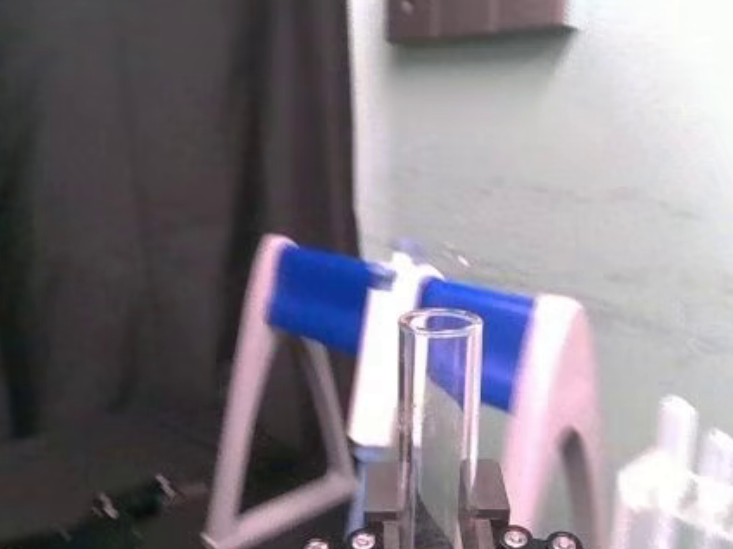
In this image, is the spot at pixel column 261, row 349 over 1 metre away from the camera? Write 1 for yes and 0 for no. 0
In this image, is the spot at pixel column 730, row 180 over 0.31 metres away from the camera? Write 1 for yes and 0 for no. 1
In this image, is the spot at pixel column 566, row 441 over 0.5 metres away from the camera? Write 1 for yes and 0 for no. 0
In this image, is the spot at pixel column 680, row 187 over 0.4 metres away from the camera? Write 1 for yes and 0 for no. 1
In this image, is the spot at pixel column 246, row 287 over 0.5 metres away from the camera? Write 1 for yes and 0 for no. 1
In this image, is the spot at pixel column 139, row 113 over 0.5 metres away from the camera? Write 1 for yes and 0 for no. 1
